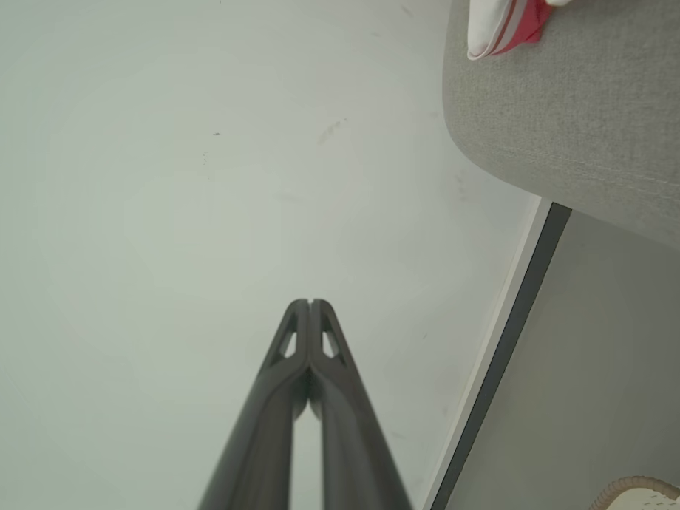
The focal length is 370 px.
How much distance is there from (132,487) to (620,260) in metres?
1.096

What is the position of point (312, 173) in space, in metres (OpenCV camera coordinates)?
(-0.045, -0.127, 0.572)

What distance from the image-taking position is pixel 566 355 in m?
0.623

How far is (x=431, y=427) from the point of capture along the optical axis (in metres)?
0.817

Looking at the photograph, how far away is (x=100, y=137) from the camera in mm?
509

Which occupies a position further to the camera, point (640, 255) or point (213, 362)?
point (213, 362)

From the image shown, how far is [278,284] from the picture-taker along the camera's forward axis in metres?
0.634

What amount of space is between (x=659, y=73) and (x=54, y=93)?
2.100 feet

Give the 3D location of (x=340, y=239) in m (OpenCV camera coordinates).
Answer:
(-0.001, -0.026, 0.618)

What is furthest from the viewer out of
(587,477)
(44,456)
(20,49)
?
(44,456)

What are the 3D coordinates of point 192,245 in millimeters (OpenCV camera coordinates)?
(-247, -17, 586)

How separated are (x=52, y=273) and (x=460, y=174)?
0.702 metres

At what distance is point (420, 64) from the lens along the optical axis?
539 millimetres

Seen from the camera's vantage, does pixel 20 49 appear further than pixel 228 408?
No

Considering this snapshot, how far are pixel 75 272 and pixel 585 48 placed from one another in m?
0.703

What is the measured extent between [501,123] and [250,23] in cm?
37.0

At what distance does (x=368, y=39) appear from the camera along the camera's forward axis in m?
0.517

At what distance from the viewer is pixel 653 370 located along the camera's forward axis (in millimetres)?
477

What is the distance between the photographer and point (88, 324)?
61.1cm

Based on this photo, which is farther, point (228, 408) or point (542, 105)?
point (228, 408)

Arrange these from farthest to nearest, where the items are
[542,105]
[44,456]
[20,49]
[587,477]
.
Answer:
[44,456] → [587,477] → [20,49] → [542,105]

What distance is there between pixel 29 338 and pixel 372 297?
644 millimetres

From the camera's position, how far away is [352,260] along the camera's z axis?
63.6 cm
